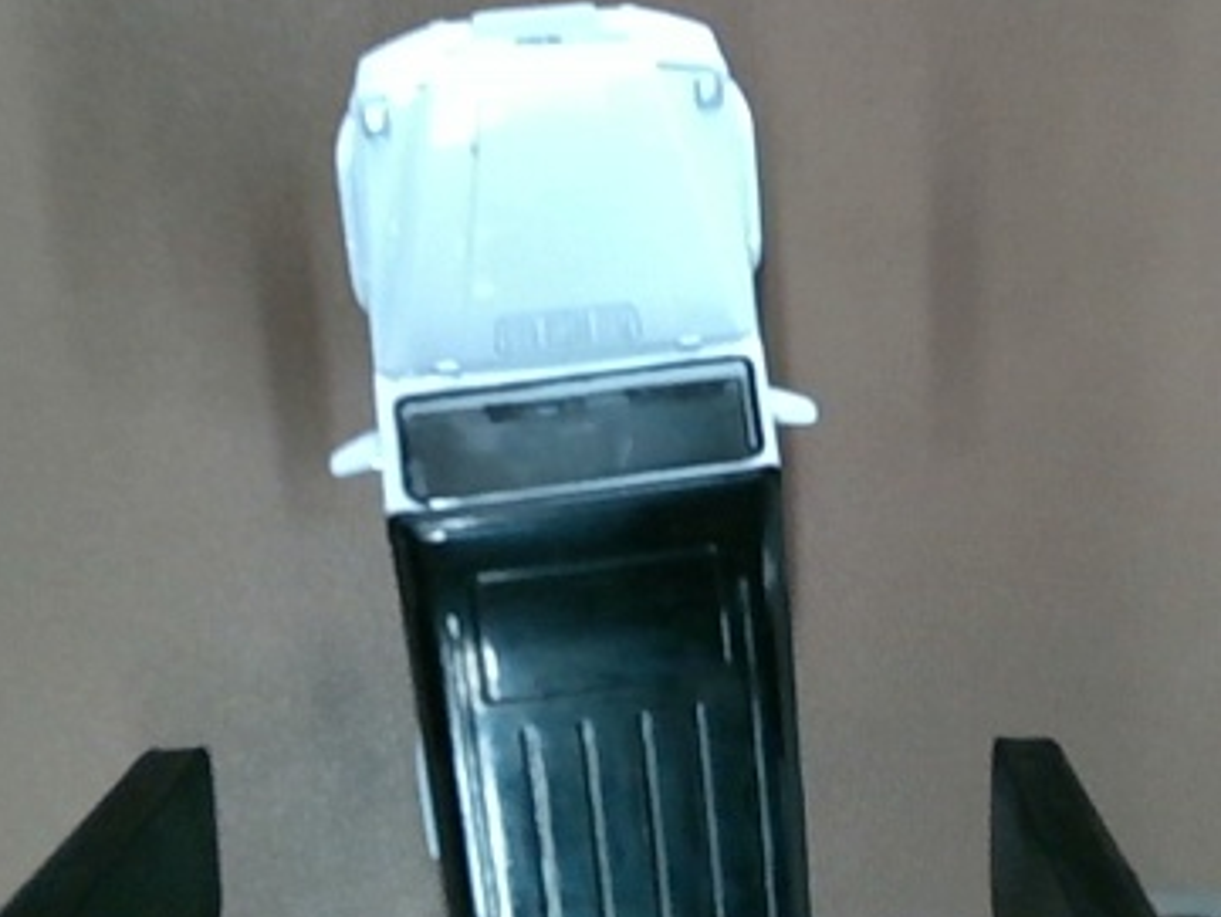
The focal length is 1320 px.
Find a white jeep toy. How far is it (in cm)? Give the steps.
Position in the image: (573, 461)
Edge pixels: (393, 555), (780, 488)
Size in the image = √((780 - 393)² + (555 - 488)²) = 393 px
Real size ≈ 4.3 cm
Depth = focal length × real size / size in the image = 1320 × 4.3 / 393 = 14.4 cm
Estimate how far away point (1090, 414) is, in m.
0.202
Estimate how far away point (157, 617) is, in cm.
18.8
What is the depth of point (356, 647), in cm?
19.3
